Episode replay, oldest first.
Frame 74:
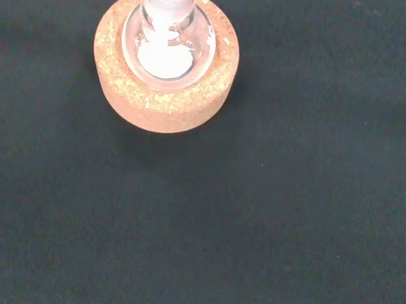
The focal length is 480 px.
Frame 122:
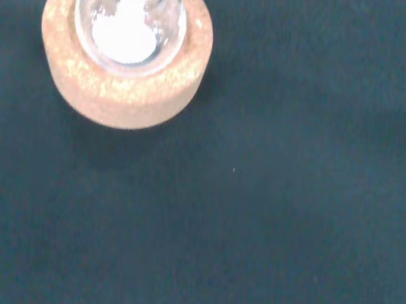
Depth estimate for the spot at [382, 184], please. 25.7 cm
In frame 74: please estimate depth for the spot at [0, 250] 24.9 cm
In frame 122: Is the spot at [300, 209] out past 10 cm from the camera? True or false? true
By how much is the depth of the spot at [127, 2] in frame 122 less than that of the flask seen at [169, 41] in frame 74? 4.1 cm
